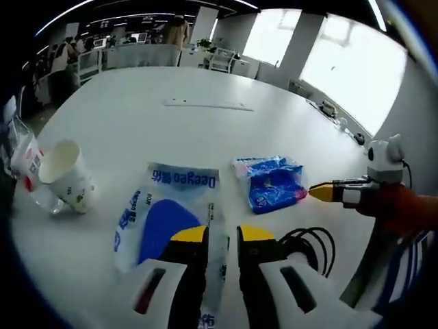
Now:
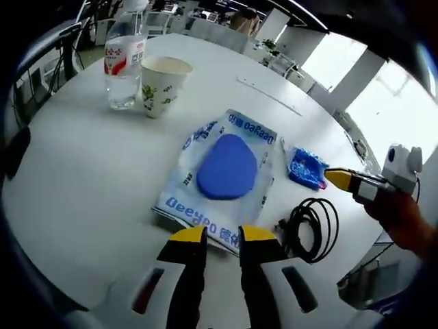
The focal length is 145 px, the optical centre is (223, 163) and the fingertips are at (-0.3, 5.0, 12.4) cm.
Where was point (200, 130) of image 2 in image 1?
[125, 213]
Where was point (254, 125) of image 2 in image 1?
[185, 172]
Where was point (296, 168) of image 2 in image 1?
[260, 196]
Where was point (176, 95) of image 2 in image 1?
[84, 188]
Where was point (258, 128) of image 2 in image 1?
[190, 175]
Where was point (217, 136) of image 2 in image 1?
[146, 210]
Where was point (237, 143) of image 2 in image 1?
[171, 209]
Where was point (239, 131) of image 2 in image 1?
[169, 189]
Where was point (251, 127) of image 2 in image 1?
[182, 178]
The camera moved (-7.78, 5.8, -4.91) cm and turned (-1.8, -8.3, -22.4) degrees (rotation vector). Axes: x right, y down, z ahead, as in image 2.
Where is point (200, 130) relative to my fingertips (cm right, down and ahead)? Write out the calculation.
Same point in image 1: (125, 213)
Lens distortion: too large to triangulate
Depth by eye ~ 20.5 cm
Right of the camera = (x - centre x) * depth / focal length = (200 - 223) * 20.5 / 145 = -3.3 cm
Down from the camera = (y - centre y) * depth / focal length = (130 - 163) * 20.5 / 145 = -4.7 cm
Offset = (right, down, depth) - fingertips = (-3.3, -4.7, 20.5) - (-0.3, 5.0, 12.4) = (-3.0, -9.7, 8.1) cm
Would the fingertips close on that exact spot? no
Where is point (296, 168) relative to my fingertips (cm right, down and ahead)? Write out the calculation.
Same point in image 1: (260, 196)
Lens distortion: small
With the camera's turn undone = (260, 196) rotated by (1.8, 8.3, 22.4) degrees = (267, 209)
Shift in y = 209 - 168 = 41 px
Pixels from centre = 209 - 163 = 46 px
Depth = (focal length * move down - pixels from centre * move ahead) / shift = (145 * 5.8 - 46 * (-4.91)) / 41 = (841 - (-225.86)) / 41 = 1066.86 / 41 = 26.0 cm
Right of the camera ~ 14.4 cm
Down from the camera ~ 1.0 cm
Offset = (right, down, depth) - fingertips = (14.4, 1.0, 26.0) - (-0.3, 5.0, 12.4) = (14.7, -4.0, 13.6) cm
Would the fingertips close on that exact spot? no
